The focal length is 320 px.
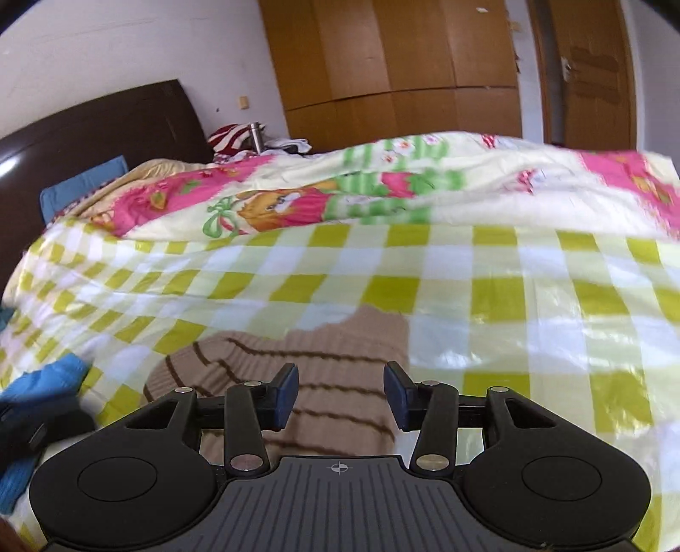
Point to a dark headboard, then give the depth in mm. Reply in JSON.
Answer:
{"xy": [106, 123], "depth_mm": 847}

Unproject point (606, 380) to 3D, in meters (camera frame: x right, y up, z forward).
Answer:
(0.209, -0.068, 0.178)

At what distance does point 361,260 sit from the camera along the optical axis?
386 mm

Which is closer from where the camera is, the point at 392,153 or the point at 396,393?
the point at 396,393

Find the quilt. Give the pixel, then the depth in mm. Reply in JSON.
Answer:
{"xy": [510, 297], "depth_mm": 276}

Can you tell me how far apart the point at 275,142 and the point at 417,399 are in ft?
5.952

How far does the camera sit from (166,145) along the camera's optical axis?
3.636ft

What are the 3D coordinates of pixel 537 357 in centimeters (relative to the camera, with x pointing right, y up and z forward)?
(16.2, -5.2, 22.1)

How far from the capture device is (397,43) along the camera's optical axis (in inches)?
58.62

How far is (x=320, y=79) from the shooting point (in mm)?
1805

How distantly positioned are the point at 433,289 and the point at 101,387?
0.393 meters

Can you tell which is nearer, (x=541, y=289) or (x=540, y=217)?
(x=541, y=289)

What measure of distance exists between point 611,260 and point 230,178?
3.693ft

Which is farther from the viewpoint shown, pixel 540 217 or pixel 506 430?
pixel 540 217

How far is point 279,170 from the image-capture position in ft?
2.724

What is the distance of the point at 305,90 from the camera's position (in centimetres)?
189.0

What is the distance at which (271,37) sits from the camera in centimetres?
168.7

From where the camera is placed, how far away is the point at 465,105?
1599 millimetres

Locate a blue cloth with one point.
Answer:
(47, 382)

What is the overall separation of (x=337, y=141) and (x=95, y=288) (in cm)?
192.3
